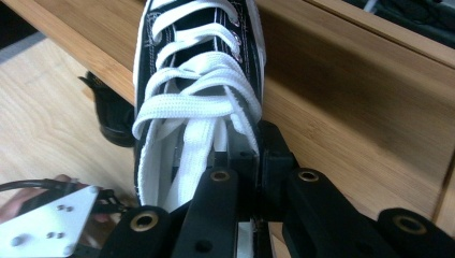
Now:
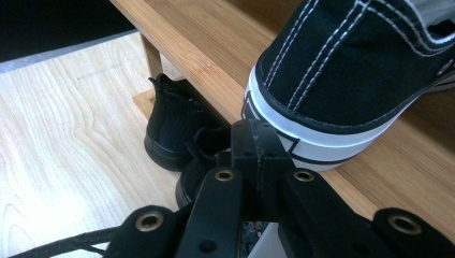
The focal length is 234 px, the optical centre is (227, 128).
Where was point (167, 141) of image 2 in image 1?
[116, 124]
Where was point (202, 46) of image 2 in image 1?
[106, 47]
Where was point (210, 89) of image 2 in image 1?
[114, 84]
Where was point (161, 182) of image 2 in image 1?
[124, 158]
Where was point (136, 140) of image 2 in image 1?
[95, 128]
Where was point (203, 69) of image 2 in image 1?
[107, 68]
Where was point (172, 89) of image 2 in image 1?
hidden
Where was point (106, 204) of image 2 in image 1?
hidden
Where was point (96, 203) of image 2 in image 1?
hidden
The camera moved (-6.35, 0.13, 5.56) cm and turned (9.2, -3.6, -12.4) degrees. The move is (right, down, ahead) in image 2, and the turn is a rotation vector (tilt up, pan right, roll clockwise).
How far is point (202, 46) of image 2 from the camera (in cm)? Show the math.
Match in image 1: (106, 47)
Lens distortion: small
Corrected for the turn = (106, 47) rotated by (-9.2, 3.6, 12.4) degrees = (144, 68)
Disparity in x = 144 - 202 = -58 px
Pixels from centre = 144 - 227 = -83 px
Depth = (focal length * move right - pixels from centre * move ahead) / disparity = (234 * (-6.35) - (-83) * 5.56) / (-58) = (-1485.9 - (-461.48)) / (-58) = -1024.42 / (-58) = 17.7 cm
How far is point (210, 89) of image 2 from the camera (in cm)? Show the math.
Match in image 1: (114, 84)
Lens distortion: small
Corrected for the turn = (114, 84) rotated by (-9.2, 3.6, 12.4) degrees = (141, 102)
Disparity in x = 141 - 210 = -69 px
Pixels from centre = 141 - 227 = -86 px
Depth = (focal length * move right - pixels from centre * move ahead) / disparity = (234 * (-6.35) - (-86) * 5.56) / (-69) = (-1485.9 - (-478.16)) / (-69) = -1007.74 / (-69) = 14.6 cm
